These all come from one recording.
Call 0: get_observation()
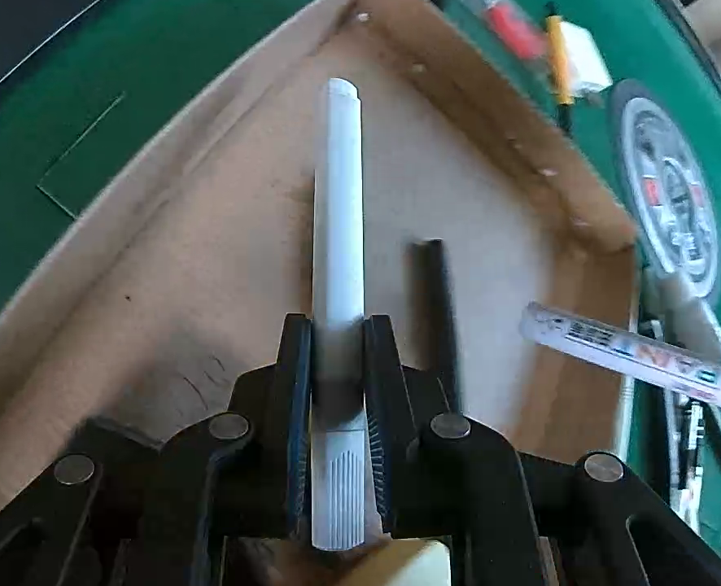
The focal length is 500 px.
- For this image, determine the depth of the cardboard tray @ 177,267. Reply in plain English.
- It's about 14.5 centimetres away.
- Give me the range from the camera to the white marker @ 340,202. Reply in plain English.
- Somewhere near 13.0 centimetres.
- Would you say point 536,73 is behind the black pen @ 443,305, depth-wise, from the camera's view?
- yes
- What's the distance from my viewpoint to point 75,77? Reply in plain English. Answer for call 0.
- Estimated at 14.2 centimetres.
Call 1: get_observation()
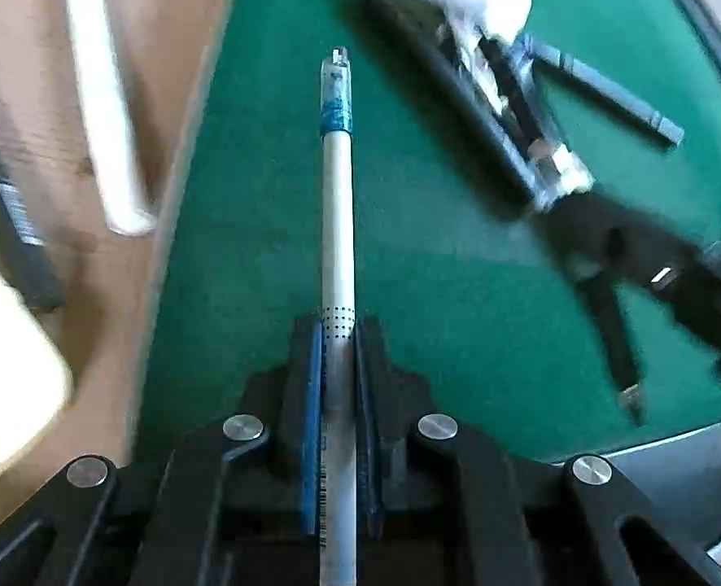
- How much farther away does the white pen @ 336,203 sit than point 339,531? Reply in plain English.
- Looks like 2.9 centimetres.
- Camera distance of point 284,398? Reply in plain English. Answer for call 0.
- Close to 8.9 centimetres.
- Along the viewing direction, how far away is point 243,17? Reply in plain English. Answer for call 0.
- That's 18.3 centimetres.
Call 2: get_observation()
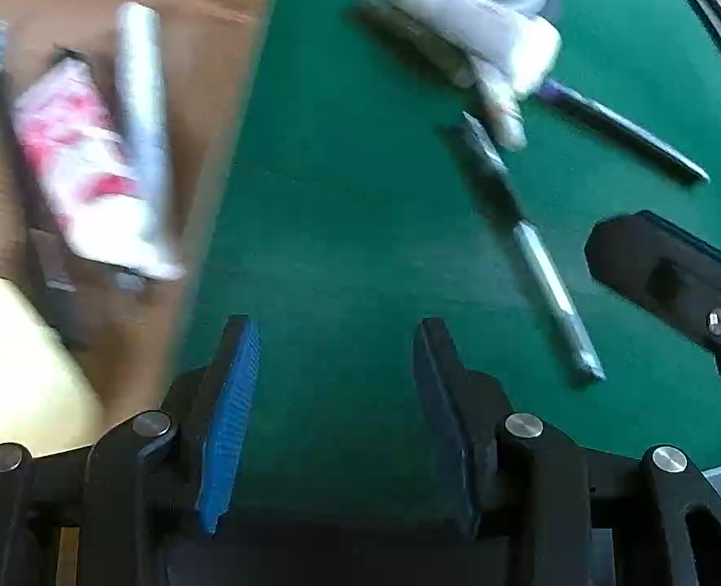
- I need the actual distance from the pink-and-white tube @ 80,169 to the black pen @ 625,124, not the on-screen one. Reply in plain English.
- Roughly 30.0 centimetres.
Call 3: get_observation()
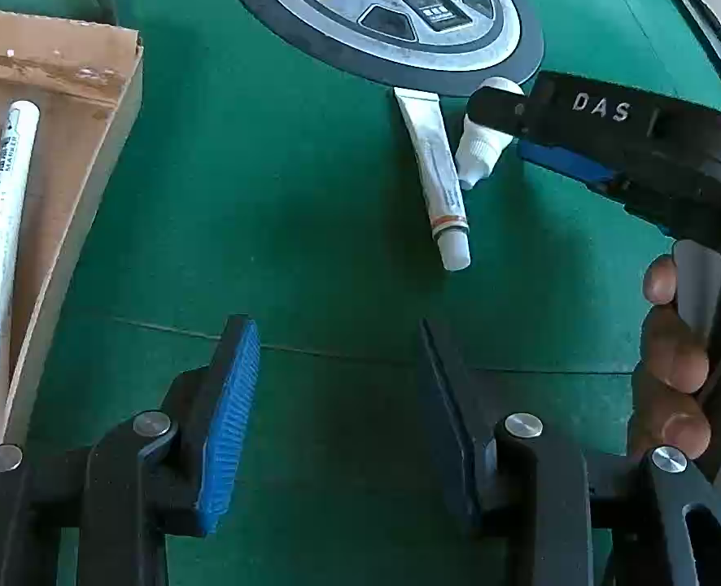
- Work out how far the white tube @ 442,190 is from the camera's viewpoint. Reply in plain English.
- Roughly 20.5 centimetres from the viewpoint.
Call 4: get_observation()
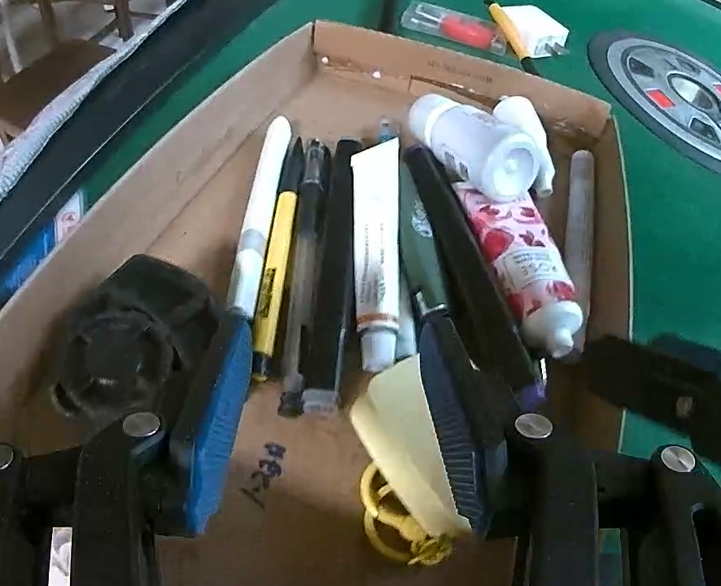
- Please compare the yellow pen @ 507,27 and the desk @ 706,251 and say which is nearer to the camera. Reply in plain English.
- The desk is nearer the lens.
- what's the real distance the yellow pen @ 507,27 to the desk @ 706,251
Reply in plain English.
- Straight line: 22.1 centimetres.
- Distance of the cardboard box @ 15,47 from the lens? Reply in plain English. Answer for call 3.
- Around 15.8 centimetres.
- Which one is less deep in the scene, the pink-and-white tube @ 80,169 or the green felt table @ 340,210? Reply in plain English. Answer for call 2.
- It looks like the pink-and-white tube is nearer.
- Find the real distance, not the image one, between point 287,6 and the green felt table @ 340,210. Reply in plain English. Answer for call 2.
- Looks like 13.2 centimetres.
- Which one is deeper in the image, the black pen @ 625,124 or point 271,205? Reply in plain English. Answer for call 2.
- The black pen @ 625,124, I'd say.
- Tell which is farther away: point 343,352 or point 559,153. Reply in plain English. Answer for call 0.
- I think point 559,153.
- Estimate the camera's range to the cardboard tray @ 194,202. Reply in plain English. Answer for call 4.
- 22.5 centimetres from the camera.
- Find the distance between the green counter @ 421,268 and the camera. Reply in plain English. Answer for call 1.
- Estimated at 19.3 centimetres.
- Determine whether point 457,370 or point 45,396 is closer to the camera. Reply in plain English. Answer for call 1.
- The closer one is point 45,396.
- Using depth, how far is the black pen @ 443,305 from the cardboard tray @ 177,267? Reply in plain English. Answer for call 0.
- Approximately 9.9 centimetres.
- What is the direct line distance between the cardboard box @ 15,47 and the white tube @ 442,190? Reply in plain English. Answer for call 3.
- They're about 19.6 centimetres apart.
